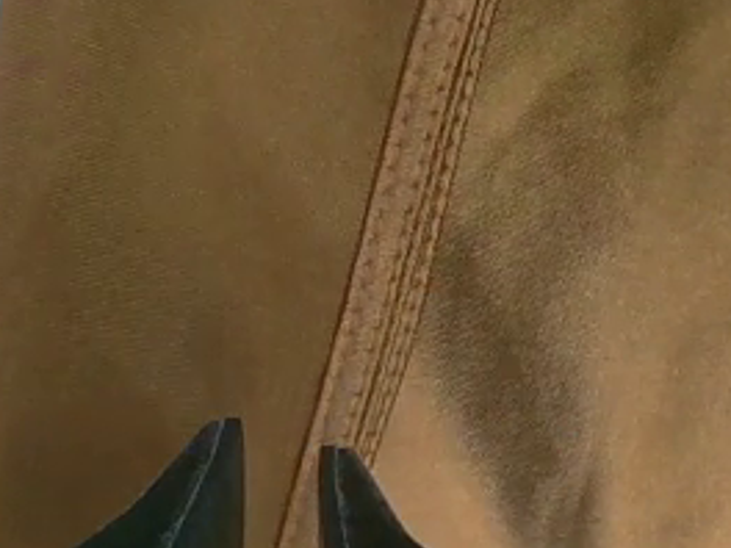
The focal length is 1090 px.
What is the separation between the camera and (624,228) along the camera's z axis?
0.191 m

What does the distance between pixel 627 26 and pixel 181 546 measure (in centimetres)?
12.4

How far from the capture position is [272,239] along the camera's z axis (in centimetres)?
17.1

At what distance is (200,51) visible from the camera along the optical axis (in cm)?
16.1

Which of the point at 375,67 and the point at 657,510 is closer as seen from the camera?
the point at 375,67

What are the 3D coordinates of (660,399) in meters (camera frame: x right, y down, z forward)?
(0.054, 0.023, 0.200)

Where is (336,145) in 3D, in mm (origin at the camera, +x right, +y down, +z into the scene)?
(-5, -20, 172)

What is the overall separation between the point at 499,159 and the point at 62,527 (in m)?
0.092

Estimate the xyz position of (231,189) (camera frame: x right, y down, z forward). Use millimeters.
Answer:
(-21, -13, 167)

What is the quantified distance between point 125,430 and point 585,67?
0.096 meters

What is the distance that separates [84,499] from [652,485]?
10.4 cm

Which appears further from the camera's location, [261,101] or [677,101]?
[677,101]

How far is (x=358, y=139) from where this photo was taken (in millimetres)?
173

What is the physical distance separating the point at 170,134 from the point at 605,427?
0.094 meters

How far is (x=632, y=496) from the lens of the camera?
0.201m

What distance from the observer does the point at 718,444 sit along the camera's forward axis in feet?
0.676

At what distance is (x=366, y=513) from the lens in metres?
0.111

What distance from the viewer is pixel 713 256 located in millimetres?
197

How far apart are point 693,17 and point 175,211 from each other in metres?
0.094

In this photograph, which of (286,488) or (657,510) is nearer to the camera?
(286,488)

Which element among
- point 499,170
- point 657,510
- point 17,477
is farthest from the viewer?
point 657,510

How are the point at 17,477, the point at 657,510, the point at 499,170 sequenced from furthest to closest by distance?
the point at 657,510, the point at 499,170, the point at 17,477

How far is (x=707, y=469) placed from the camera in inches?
8.12
